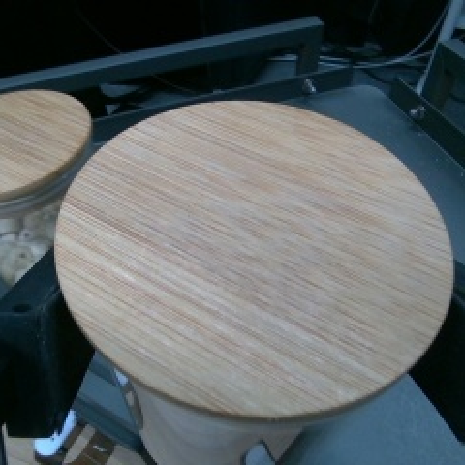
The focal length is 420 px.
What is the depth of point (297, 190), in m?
0.075
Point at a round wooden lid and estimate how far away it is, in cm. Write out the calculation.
Position in the image: (254, 254)
Opposite edges: (58, 228), (450, 293)
Span in pixels = √((450 - 58)² + (293 - 228)²) = 397 px
True span ≈ 6.3 cm
Depth = focal length · true span / span in pixels = 420 · 6.3 / 397 = 6.7 cm
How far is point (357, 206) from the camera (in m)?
0.074
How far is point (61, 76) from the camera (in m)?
0.259
